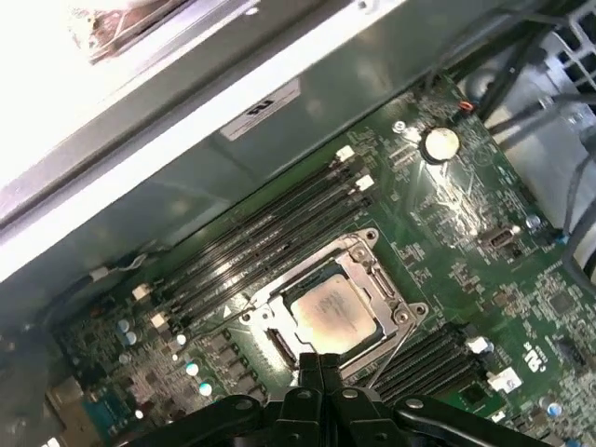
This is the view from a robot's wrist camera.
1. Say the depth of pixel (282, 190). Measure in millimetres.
232 millimetres
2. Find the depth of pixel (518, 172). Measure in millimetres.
239 millimetres
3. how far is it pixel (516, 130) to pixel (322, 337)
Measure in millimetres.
184 millimetres
